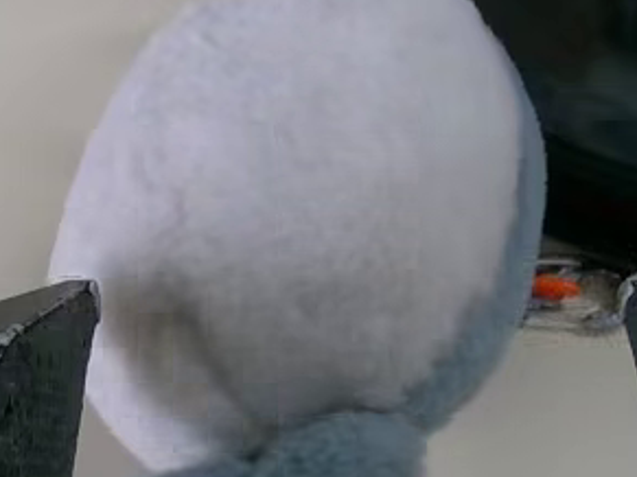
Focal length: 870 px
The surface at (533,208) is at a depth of 11.6 cm.
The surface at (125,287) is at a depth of 10.4 cm.
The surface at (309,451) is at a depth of 9.6 cm.
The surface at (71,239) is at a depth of 11.4 cm.
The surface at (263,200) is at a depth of 9.8 cm.
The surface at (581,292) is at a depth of 15.3 cm.
